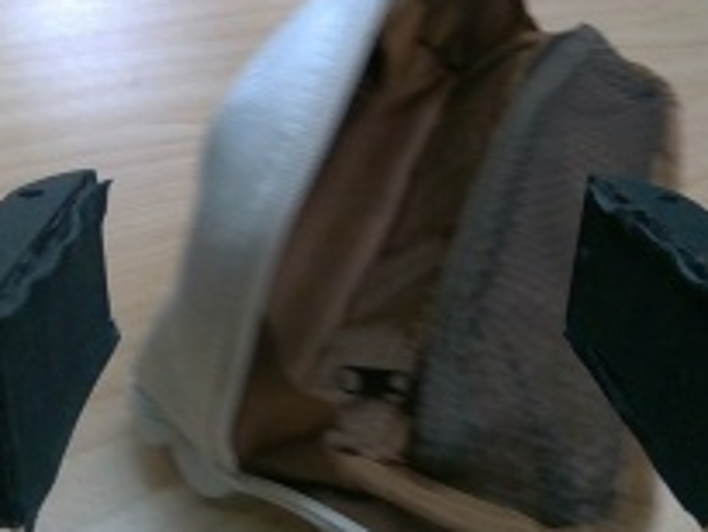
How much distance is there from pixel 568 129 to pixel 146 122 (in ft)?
0.49

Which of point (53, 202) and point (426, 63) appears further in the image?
point (426, 63)

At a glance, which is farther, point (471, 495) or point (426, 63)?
point (426, 63)

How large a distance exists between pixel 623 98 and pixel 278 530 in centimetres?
18.0

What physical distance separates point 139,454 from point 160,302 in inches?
1.98

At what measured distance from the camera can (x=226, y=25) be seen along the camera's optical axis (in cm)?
33.3

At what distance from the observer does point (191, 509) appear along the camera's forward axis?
7.21 inches

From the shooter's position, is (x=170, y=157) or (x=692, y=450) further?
(x=170, y=157)

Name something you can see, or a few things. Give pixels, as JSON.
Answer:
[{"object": "pouch", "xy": [426, 271]}]

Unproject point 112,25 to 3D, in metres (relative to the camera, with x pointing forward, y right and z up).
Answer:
(0.316, -0.106, 0.105)

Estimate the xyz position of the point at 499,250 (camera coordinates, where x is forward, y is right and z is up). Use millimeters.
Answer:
(185, 35, 4)

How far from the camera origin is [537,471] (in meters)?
0.15

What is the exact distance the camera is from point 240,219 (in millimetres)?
115

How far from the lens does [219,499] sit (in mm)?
186

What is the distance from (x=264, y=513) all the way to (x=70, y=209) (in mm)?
117

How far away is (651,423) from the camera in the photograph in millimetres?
92

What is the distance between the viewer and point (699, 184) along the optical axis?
318 mm

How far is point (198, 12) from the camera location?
33.7 centimetres
